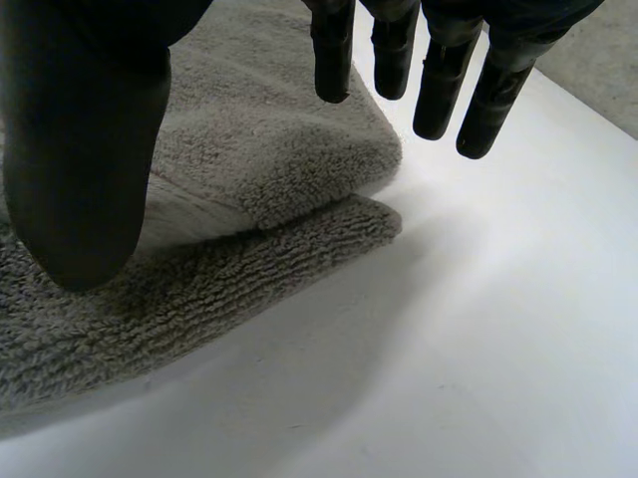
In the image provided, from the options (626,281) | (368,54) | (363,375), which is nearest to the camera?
(363,375)

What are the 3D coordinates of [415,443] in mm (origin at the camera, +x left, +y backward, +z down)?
(-34, -135, 72)

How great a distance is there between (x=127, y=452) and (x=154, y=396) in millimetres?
16

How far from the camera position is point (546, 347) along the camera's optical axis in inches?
7.49

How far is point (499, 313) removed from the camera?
19.4 cm

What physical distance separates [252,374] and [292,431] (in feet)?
0.072

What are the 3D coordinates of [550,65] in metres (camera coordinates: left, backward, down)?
(-0.338, -0.559, -0.246)

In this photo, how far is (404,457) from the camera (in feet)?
0.428

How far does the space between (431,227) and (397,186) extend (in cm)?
3.3

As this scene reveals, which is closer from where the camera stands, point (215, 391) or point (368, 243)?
point (215, 391)

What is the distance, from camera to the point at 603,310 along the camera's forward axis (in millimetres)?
227

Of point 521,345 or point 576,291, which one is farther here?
point 576,291

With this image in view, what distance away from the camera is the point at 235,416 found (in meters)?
0.121

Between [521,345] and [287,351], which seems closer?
[287,351]

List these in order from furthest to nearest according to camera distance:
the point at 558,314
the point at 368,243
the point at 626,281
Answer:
the point at 626,281 → the point at 558,314 → the point at 368,243

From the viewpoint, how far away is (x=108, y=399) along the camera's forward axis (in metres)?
0.112

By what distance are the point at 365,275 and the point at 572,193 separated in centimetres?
23.9

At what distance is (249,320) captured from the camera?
0.466 ft

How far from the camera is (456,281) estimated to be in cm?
19.8

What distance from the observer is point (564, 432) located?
0.160 metres

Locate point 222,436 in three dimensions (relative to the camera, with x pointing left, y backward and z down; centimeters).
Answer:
(2.8, -11.6, 6.0)

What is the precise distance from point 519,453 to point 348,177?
5.43 inches

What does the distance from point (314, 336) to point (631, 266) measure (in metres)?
0.256
